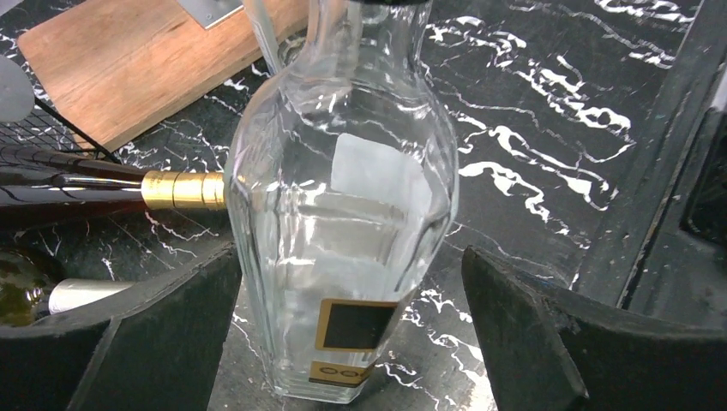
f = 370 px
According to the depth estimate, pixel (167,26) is 41 cm from the camera.
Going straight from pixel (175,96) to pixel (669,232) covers 45 cm.
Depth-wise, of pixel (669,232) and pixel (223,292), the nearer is pixel (223,292).
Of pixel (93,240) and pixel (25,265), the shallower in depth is pixel (25,265).
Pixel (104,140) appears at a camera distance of 35 cm.
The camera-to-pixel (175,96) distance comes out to 36 cm.
